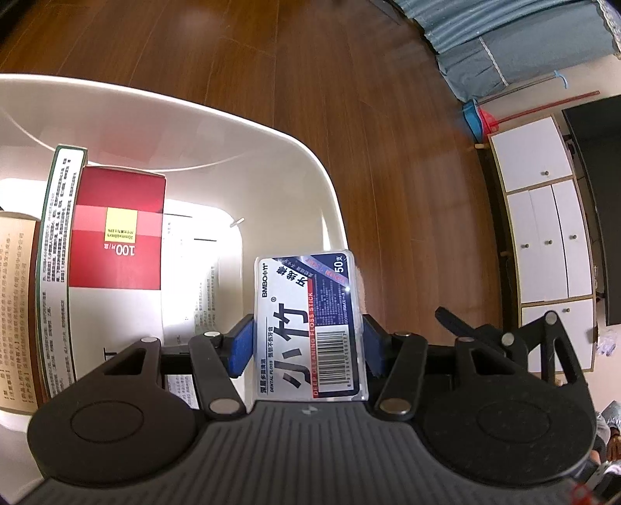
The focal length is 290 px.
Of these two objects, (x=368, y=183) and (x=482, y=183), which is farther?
(x=482, y=183)

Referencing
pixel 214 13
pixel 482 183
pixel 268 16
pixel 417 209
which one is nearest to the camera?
pixel 214 13

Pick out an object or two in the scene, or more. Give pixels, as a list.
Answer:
- bin [271,135]
- floss box [309,326]

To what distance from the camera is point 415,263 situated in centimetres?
75.5

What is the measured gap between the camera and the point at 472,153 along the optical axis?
53.70 inches

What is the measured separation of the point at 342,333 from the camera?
4.84 inches

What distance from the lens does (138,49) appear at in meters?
0.354

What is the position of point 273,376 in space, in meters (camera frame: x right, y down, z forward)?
(-0.016, 0.052, 0.114)

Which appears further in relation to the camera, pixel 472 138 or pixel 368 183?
pixel 472 138

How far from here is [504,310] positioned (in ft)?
4.261

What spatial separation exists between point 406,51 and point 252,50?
99.4 cm

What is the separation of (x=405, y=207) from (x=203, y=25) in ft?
2.256

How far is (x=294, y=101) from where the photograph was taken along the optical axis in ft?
1.868

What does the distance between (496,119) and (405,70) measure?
88.0cm

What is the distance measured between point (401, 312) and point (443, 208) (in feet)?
1.515

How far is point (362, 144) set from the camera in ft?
2.282

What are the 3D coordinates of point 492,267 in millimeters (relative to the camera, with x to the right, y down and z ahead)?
(895, 66, 1245)

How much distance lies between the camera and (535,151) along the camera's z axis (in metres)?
1.113
